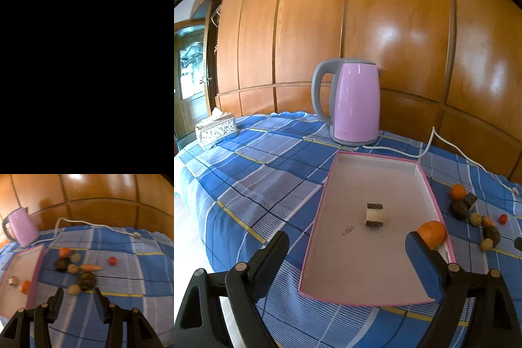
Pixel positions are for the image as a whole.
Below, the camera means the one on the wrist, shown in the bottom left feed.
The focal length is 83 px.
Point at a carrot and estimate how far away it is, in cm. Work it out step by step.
Position in the image: (91, 267)
Opposite edges: (80, 267), (102, 268)
Apparent span = √((102 - 80)² + (268 - 267)²) = 22 px
True span ≈ 6.0 cm
Distance = focal length · true span / apparent span = 83 · 6.0 / 22 = 22.6 cm
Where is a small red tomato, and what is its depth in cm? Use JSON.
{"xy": [112, 260], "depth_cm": 21.2}
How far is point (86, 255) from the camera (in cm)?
27.0
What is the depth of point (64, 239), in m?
0.357
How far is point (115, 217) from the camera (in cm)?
34.8
